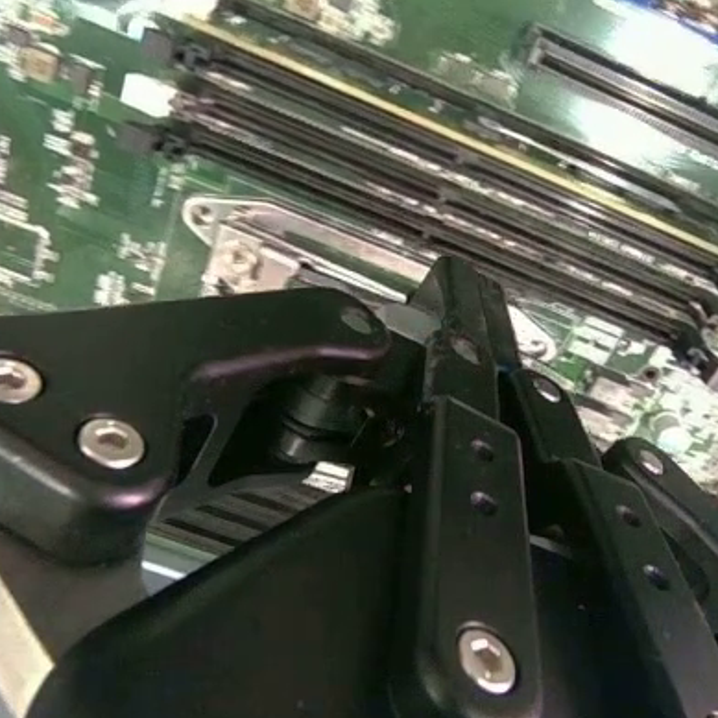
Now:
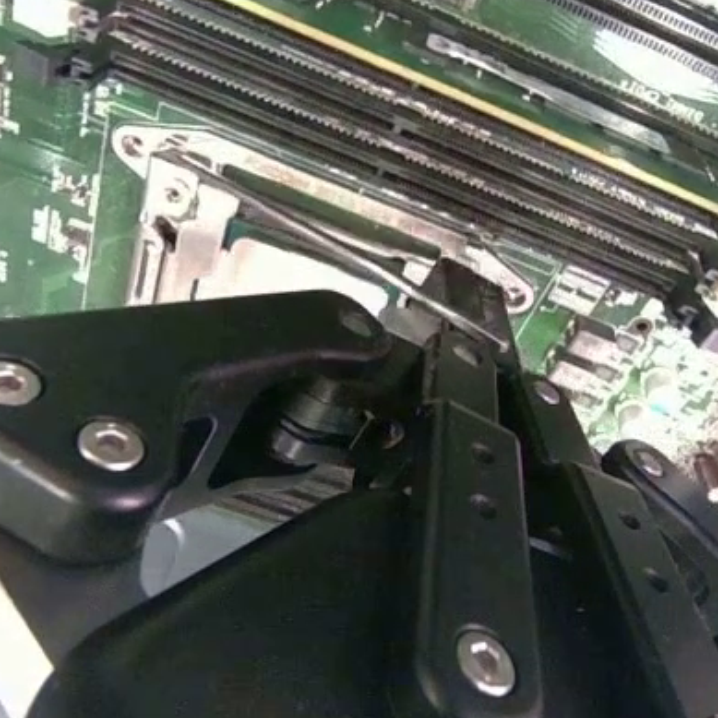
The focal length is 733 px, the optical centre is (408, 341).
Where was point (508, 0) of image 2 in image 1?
[539, 92]
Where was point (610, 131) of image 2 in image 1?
[627, 192]
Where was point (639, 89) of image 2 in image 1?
[647, 165]
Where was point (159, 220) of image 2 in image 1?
[220, 282]
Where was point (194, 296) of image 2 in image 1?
hidden
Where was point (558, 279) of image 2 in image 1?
[576, 332]
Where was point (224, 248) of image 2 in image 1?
hidden
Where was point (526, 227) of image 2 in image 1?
[551, 283]
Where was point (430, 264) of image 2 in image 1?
hidden
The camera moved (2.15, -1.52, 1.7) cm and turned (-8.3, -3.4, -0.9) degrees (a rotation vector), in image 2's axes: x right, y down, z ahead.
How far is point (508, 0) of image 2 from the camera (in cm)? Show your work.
Match in image 1: (539, 92)
Lens distortion: small
Corrected for the turn = (539, 92) rotated by (8.3, 3.4, 0.9) degrees = (599, -35)
Disparity in x = 599 − 508 = 91 px
Pixels from centre = 599 − 408 = 191 px
Depth = (focal length × move right − pixels from centre × move ahead) / disparity = (733 × 2.15 − 191 × 1.7) / 91 = (1575.95 − 324.7) / 91 = 1251.25 / 91 = 13.8 cm
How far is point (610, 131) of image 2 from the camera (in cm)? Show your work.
Match in image 1: (627, 192)
Lens distortion: small
Corrected for the turn = (627, 192) rotated by (8.3, 3.4, 0.9) degrees = (689, 77)
Disparity in x = 689 − 610 = 79 px
Pixels from centre = 689 − 408 = 281 px
Depth = (focal length × move right − pixels from centre × move ahead) / disparity = (733 × 2.15 − 281 × 1.7) / 79 = (1575.95 − 477.7) / 79 = 1098.25 / 79 = 13.9 cm
